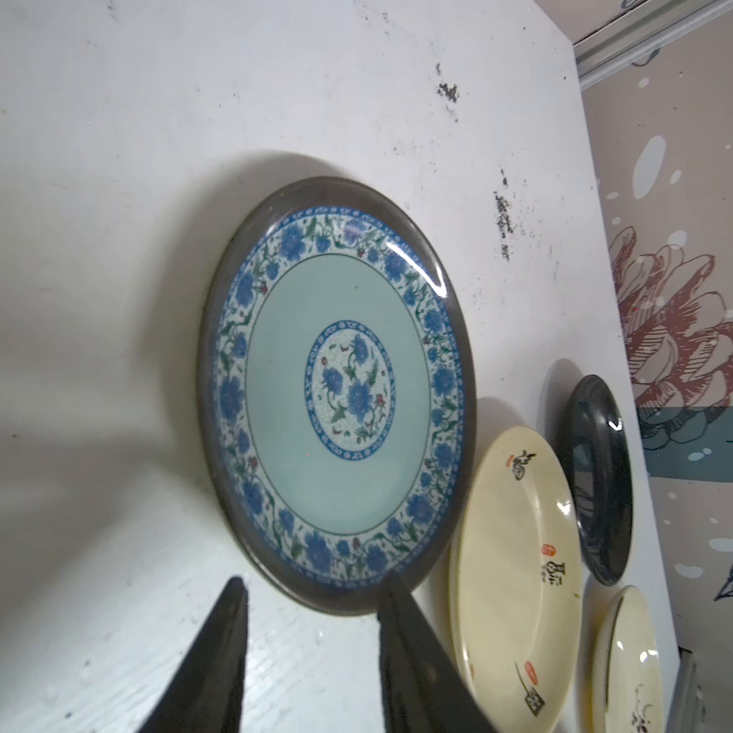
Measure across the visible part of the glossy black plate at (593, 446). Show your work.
Physical size ≈ 15.1 cm
Opposite edges: (579, 381), (618, 580)
Apparent size = √((618 - 579)² + (580 - 381)²) = 203 px
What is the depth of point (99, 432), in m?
0.110
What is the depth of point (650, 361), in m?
0.525
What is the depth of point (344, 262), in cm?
17.7
